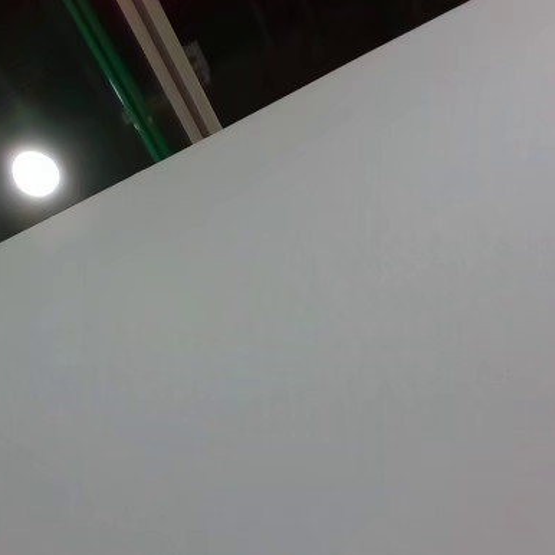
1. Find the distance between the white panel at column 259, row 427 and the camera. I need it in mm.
723 millimetres
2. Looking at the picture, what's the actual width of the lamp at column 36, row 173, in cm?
20.7 centimetres
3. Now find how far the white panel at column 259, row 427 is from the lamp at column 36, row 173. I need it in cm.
323.1 centimetres
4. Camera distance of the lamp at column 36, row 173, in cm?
382.6 centimetres
